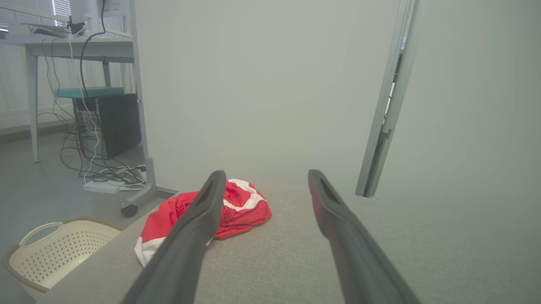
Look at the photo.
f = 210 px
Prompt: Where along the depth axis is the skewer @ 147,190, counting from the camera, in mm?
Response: not in this picture

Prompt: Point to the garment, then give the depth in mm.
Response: 247,207, 365 millimeters

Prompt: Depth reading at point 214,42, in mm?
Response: 757

